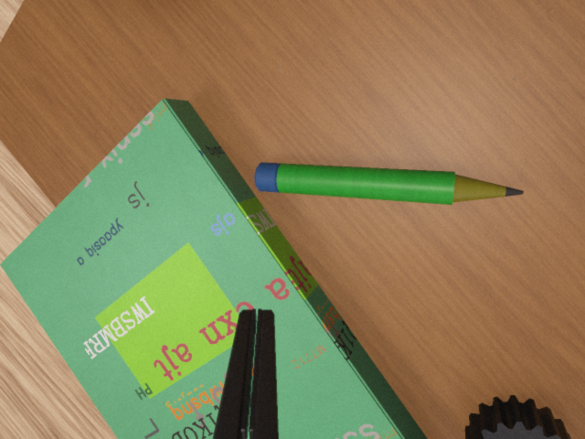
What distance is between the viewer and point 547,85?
174 mm

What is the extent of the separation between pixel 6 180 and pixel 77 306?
97 mm

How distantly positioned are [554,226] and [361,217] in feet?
0.258

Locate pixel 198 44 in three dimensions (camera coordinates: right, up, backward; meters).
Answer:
(-0.045, 0.085, -0.218)

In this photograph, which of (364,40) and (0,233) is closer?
(364,40)

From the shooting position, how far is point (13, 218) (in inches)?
11.06

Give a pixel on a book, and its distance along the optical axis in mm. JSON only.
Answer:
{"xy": [180, 291], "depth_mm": 223}

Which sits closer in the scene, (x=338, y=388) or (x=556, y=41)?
(x=556, y=41)

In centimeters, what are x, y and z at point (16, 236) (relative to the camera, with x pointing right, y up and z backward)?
(-17.4, -1.1, -28.3)

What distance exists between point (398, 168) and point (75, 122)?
179mm

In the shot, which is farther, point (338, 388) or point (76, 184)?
point (76, 184)

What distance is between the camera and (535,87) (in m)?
0.175

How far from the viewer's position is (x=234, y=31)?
21.0 cm

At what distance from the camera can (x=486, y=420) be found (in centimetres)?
19.3

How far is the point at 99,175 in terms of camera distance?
22.6 cm

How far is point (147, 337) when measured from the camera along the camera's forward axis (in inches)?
9.26

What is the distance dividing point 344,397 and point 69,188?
0.191m

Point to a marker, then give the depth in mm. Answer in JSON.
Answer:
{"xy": [376, 183], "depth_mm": 189}

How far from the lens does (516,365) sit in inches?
7.76
